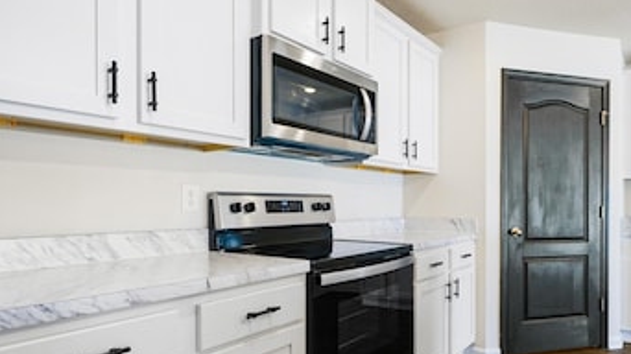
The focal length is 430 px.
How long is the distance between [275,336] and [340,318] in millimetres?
303

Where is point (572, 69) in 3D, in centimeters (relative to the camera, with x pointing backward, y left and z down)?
(-296, -194, -83)

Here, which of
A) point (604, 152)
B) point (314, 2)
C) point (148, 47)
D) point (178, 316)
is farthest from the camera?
point (604, 152)

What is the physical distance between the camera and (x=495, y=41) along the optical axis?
9.66ft

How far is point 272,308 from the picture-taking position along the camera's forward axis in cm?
148

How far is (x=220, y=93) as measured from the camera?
5.88ft

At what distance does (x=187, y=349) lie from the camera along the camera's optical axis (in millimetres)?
1289

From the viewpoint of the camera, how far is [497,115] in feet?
9.48

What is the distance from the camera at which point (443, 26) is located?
10.2ft

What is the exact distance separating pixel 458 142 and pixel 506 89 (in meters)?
0.51

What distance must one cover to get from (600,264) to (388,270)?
6.64 ft

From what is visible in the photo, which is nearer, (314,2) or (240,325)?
(240,325)

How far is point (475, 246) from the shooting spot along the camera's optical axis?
9.36 feet

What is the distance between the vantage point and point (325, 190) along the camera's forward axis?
8.56 ft

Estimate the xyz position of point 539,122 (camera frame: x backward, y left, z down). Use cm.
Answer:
(-289, -163, -40)

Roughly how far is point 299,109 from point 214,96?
14.4 inches

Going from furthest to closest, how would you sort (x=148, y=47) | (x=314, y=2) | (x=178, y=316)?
(x=314, y=2) > (x=148, y=47) > (x=178, y=316)

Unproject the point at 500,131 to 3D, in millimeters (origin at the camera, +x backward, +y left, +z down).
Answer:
(-2884, -1326, -327)

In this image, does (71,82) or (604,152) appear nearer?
(71,82)

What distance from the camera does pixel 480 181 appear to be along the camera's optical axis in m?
2.87

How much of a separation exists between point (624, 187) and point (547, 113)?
1190mm

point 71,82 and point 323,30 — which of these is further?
point 323,30

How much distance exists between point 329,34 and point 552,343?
2.56 metres
